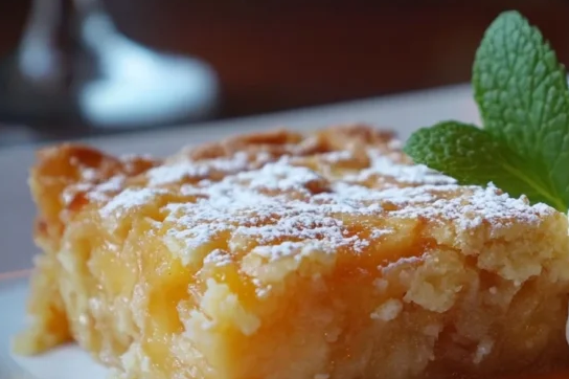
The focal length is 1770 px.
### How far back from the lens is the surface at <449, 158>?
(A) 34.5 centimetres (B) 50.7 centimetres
(A) 34.5 centimetres

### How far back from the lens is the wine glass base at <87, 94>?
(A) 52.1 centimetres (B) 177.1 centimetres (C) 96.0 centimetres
(A) 52.1 centimetres

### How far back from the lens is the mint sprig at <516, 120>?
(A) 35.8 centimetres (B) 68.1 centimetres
(A) 35.8 centimetres

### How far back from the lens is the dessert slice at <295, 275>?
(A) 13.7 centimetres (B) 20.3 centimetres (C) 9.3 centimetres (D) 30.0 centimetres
(D) 30.0 centimetres

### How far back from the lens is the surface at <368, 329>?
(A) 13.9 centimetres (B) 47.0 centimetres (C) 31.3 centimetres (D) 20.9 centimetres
(C) 31.3 centimetres

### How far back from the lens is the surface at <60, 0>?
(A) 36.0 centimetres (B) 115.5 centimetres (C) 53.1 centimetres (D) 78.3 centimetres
(C) 53.1 centimetres

